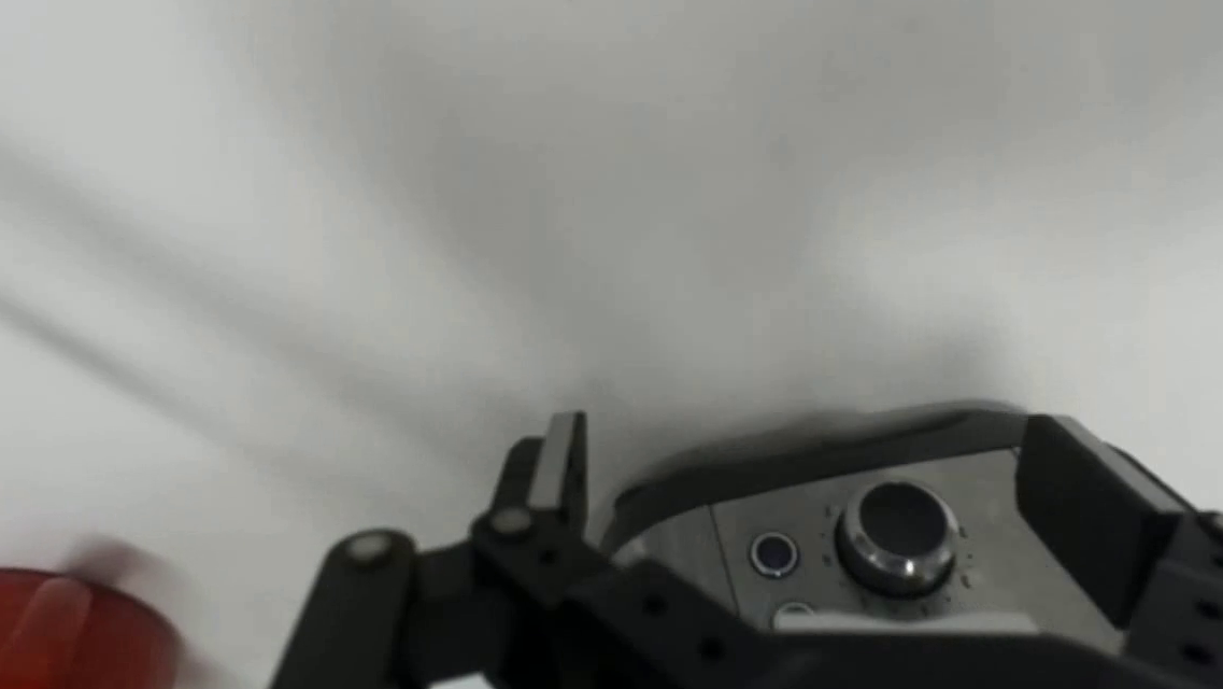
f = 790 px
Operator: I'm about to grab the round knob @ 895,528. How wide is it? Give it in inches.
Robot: 0.8 in wide.
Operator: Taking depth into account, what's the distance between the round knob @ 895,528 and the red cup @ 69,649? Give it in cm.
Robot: Roughly 19.6 cm in a straight line.
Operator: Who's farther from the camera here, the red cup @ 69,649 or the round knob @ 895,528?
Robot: The red cup is the farther one.
